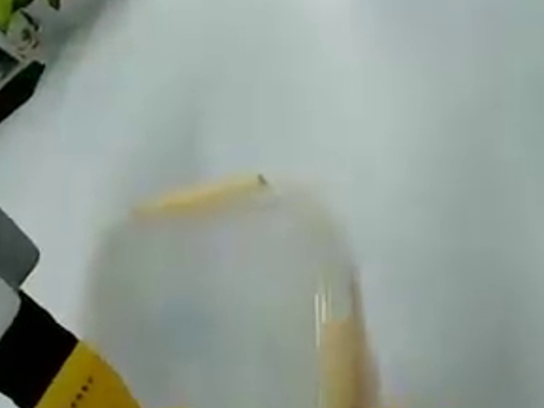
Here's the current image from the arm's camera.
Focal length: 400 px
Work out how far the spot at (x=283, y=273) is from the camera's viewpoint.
approximately 8.2 inches
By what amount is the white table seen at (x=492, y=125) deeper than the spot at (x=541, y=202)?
approximately 1.2 inches
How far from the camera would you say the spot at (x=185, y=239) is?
approximately 9.6 inches
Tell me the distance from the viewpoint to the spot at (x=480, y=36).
approximately 9.3 inches
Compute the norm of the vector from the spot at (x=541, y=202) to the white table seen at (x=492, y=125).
approximately 2.2 inches
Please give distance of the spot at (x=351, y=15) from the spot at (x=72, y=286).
approximately 11.8 inches
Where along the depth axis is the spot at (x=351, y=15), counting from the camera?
approximately 11.4 inches
